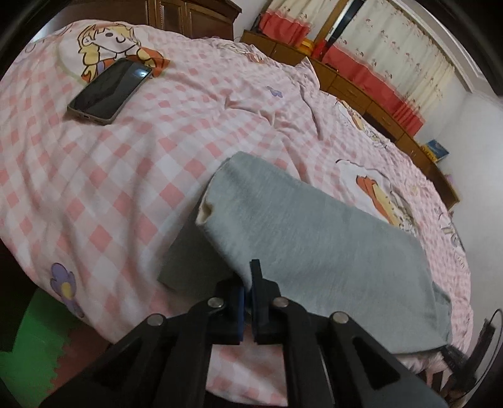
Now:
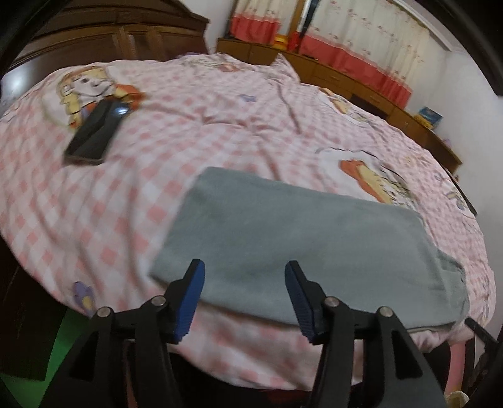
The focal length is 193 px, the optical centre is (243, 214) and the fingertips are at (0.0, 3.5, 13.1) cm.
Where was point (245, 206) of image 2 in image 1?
[277, 204]
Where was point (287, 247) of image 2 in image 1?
[316, 256]
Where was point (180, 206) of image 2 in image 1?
[201, 190]
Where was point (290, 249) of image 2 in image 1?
[318, 259]
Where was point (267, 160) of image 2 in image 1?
[294, 159]
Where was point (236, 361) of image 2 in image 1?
[240, 378]
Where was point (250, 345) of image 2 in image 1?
[260, 362]
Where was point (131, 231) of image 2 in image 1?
[135, 211]
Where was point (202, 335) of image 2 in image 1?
[213, 352]
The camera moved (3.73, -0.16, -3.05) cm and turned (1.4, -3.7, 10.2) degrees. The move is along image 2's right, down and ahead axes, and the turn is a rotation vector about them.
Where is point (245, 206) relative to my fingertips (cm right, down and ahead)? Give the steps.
In image 1: (277, 204)
Lens distortion: small
Without the rotation = (277, 204) rotated by (-1.4, 3.7, -10.2) degrees = (288, 202)
Shift in x = 288 - 245 = 43 px
Pixels from centre = 288 - 243 = 45 px
Depth = (focal length * move right - pixels from centre * move ahead) / shift = (193 * 3.73 - 45 * (-3.05)) / 43 = (719.89 - (-137.25)) / 43 = 857.14 / 43 = 19.9 cm
Right of the camera = (x - centre x) * depth / focal length = (245 - 243) * 19.9 / 193 = 0.2 cm
Down from the camera = (y - centre y) * depth / focal length = (206 - 214) * 19.9 / 193 = -0.8 cm
Offset = (right, down, depth) - fingertips = (0.2, -0.8, 19.9) - (0.0, 3.5, 13.1) = (0.2, -4.3, 6.8) cm
Between the fingers? no
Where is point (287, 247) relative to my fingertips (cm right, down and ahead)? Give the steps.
In image 1: (316, 256)
Lens distortion: small
Without the rotation = (316, 256) rotated by (-1.4, 3.7, -10.2) degrees = (338, 247)
Shift in x = 338 - 287 = 51 px
Pixels from centre = 338 - 243 = 95 px
Depth = (focal length * move right - pixels from centre * move ahead) / shift = (193 * 3.73 - 95 * (-3.05)) / 51 = (719.89 - (-289.75)) / 51 = 1009.64 / 51 = 19.8 cm
Right of the camera = (x - centre x) * depth / focal length = (287 - 243) * 19.8 / 193 = 4.5 cm
Down from the camera = (y - centre y) * depth / focal length = (247 - 214) * 19.8 / 193 = 3.4 cm
Offset = (right, down, depth) - fingertips = (4.5, 3.4, 19.8) - (0.0, 3.5, 13.1) = (4.5, -0.1, 6.7) cm
Between the fingers? no
